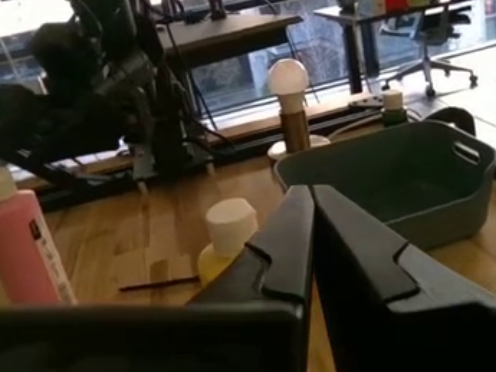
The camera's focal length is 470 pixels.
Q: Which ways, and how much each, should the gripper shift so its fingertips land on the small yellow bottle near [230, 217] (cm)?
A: 3.4 cm to the left, 7.9 cm down and 11.8 cm forward
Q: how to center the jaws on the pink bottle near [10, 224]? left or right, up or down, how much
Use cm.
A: 23.1 cm to the left and 16.1 cm down
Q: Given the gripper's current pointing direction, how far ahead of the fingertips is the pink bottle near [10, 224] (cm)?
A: 23.4 cm
